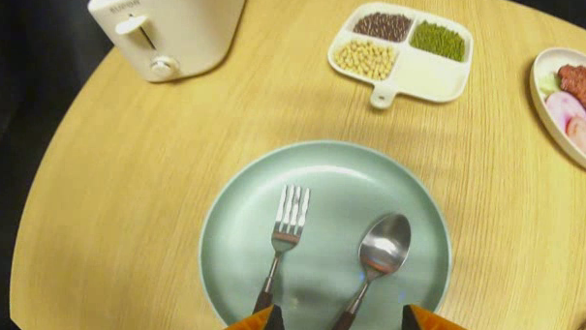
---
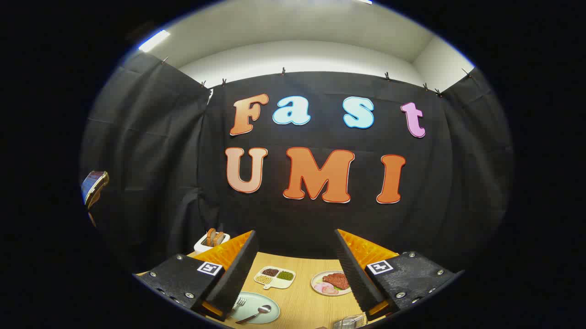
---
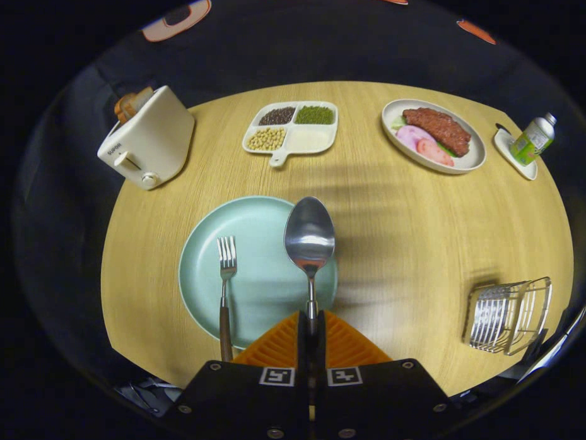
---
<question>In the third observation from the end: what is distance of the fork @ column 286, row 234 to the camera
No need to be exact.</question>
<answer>Roughly 270 mm from the viewpoint.</answer>
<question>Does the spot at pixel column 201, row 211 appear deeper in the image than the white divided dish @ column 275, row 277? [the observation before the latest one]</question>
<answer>Yes</answer>
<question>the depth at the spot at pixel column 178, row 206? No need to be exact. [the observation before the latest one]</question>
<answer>It's roughly 751 mm from the lens.</answer>
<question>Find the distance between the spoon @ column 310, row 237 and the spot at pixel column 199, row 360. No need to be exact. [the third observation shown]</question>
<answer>I get 289 mm.</answer>
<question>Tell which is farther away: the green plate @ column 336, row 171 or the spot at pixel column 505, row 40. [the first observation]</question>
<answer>That's the spot at pixel column 505, row 40.</answer>
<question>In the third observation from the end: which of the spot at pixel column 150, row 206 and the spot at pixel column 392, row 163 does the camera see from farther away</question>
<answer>The spot at pixel column 150, row 206 sits farther back.</answer>
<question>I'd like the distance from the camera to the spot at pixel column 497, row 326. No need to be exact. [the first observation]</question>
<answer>The spot at pixel column 497, row 326 sits about 204 mm away.</answer>
